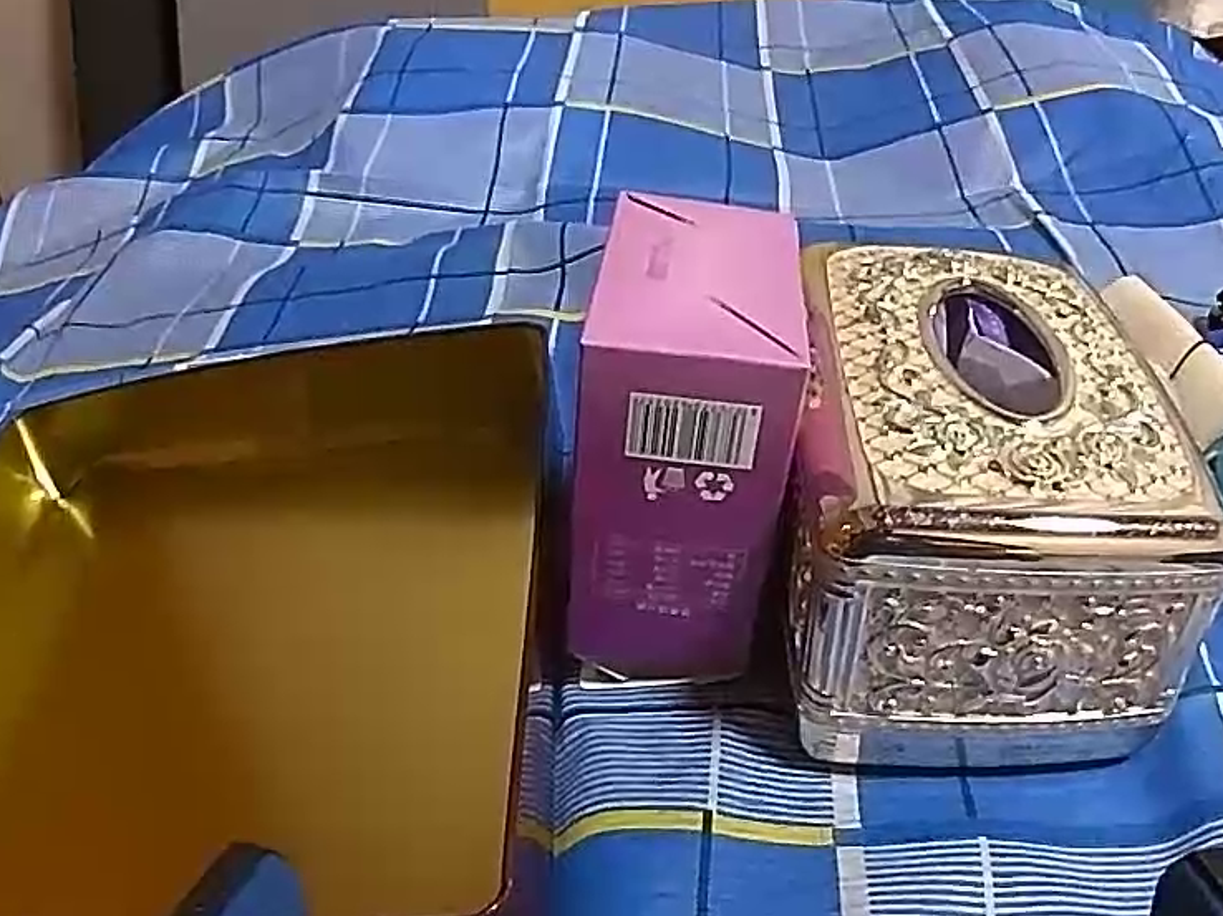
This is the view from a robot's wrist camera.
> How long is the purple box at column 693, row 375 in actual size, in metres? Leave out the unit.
0.152
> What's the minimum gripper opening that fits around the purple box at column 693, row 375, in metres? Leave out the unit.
0.057
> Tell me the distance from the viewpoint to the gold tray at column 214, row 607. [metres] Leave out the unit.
0.368
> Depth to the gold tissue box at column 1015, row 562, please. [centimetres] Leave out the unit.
25.1
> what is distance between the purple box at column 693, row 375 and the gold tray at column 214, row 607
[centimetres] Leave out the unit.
23.4
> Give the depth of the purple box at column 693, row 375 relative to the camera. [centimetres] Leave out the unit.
25.6
